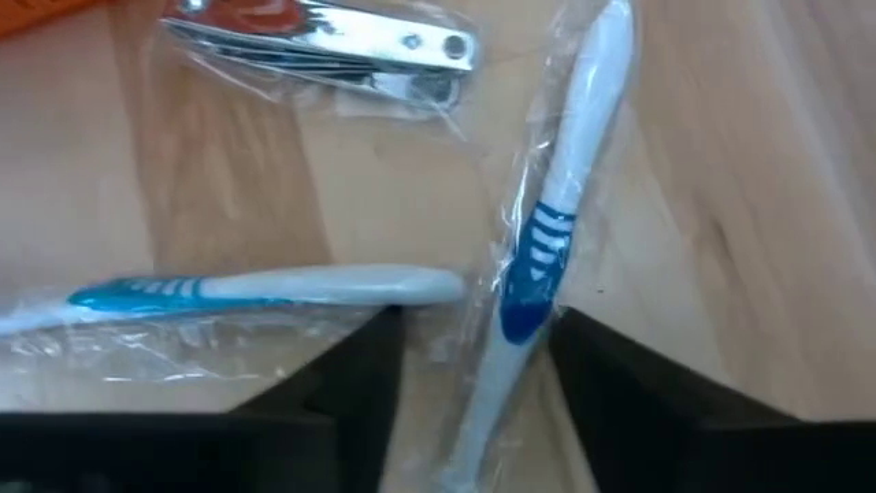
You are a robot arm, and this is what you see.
From the tips of the fingers, how far forward along the approach axis is the wrapped nail clipper at pixel (x=342, y=49) (cm)? Just the number.
=> 0.9
Which direction, up or down in its own view, must the hand go to point right at the wrapped nail clipper at pixel (x=342, y=49)?
=> up
how much do we translate the arm in the plane perpendicular to the gripper's axis to target the toothbrush handle at pixel (x=509, y=322)
(in cm)
=> 0.4 right; 0.9 up
Need the left-right offset of the wrapped nail clipper at pixel (x=342, y=49) wrt the fingertips. (in cm)
=> 3.1 left
